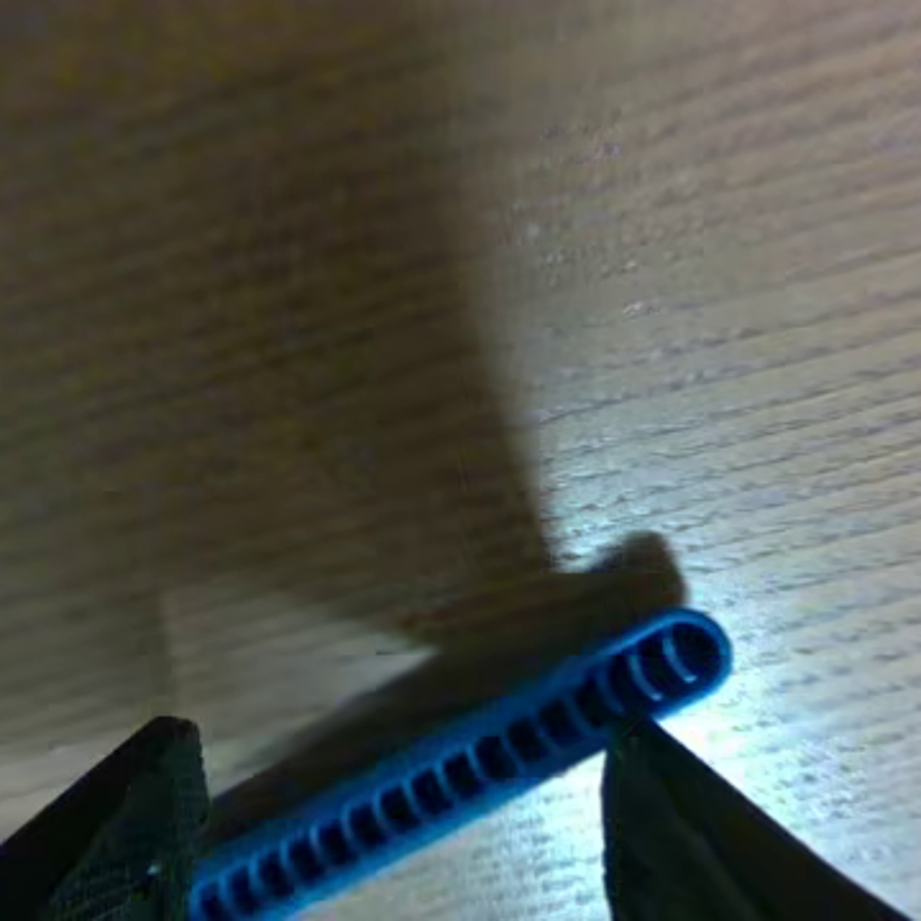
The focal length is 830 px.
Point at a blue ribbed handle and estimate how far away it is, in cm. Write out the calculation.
Pixel: (533, 732)
Endpoints: (435, 734), (479, 815)
Size in pixels = sqrt((479 - 435)^2 + (815 - 734)^2) = 92 px
Actual size: about 1.1 cm
Distance = focal length * actual size / size in pixels = 830 * 1.1 / 92 = 9.9 cm
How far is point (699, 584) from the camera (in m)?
0.104
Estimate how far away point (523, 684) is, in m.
0.105
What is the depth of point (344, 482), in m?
0.097
